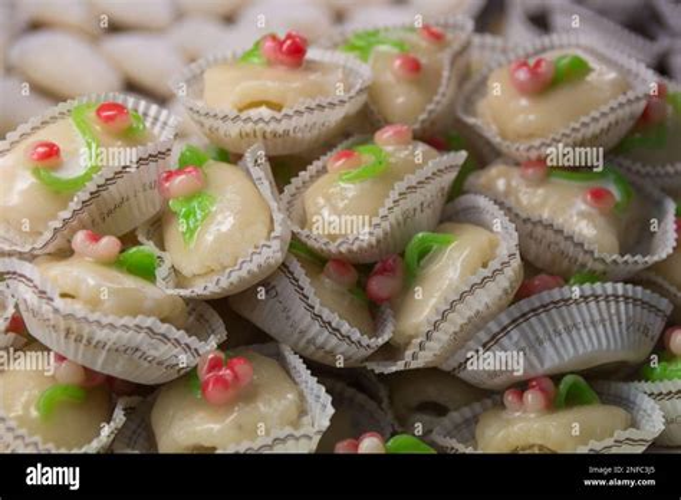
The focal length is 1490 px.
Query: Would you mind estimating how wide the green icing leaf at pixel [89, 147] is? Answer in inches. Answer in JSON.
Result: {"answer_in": 0.7}
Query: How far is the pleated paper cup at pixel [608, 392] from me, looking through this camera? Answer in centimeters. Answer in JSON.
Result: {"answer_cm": 41.7}
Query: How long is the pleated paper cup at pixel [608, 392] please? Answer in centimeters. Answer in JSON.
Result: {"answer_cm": 6.3}
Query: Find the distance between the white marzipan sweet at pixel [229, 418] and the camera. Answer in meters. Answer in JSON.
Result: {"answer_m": 0.380}
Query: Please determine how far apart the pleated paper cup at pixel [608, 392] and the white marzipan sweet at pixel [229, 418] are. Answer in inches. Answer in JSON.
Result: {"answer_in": 4.3}
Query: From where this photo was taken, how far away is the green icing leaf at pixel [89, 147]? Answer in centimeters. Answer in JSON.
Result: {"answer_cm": 40.8}
